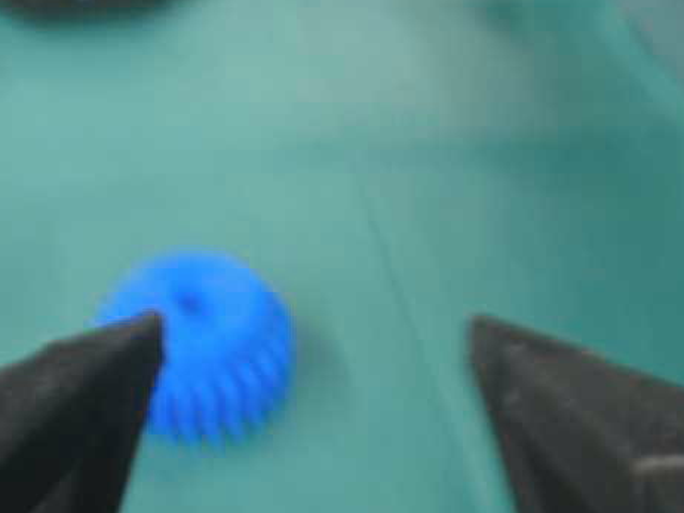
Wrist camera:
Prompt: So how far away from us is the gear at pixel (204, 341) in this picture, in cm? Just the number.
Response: 36.2

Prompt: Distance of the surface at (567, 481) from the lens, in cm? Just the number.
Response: 11.9

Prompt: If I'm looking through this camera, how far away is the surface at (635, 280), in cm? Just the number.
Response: 45.3

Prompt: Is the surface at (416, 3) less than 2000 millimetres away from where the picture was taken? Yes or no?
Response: yes

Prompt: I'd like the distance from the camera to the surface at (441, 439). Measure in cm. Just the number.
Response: 38.0

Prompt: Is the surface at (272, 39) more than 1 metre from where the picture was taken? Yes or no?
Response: no

